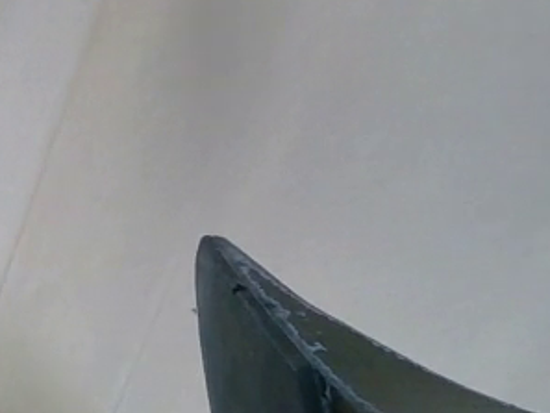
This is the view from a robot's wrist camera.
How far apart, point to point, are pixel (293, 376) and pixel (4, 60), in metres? Approx. 0.210 m.
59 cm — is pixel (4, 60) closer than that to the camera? Yep.
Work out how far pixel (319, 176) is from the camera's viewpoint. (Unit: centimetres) Approx. 27.8 cm.
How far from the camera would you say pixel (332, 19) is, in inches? Approx. 10.4 in.
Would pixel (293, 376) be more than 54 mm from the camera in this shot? Yep.
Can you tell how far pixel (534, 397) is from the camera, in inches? Approx. 11.6 in.
